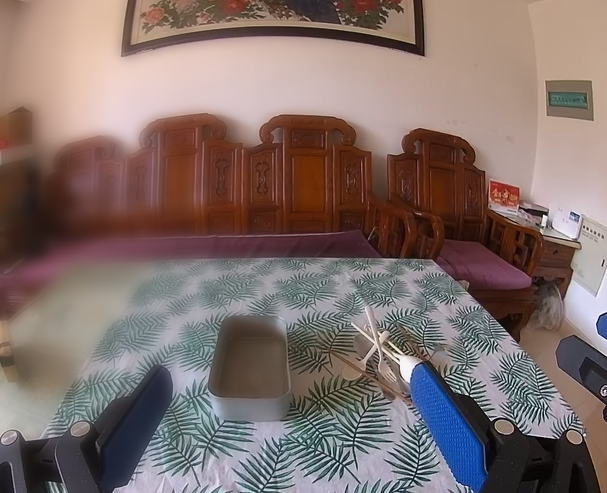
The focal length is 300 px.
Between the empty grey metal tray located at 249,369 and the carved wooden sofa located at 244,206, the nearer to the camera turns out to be the empty grey metal tray.
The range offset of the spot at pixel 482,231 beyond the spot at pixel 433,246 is fifty-three centimetres.
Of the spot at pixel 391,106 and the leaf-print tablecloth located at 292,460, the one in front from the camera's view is the leaf-print tablecloth located at 292,460.
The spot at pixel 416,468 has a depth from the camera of twenty-nine centimetres.
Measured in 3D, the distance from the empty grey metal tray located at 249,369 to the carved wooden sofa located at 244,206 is one hundred sixteen centimetres.
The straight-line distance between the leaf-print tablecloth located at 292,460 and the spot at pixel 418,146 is one hundred sixty-nine centimetres.
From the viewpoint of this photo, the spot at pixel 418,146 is one hundred fifty-eight centimetres away.
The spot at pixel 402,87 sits one hundred forty-nine centimetres from the camera.
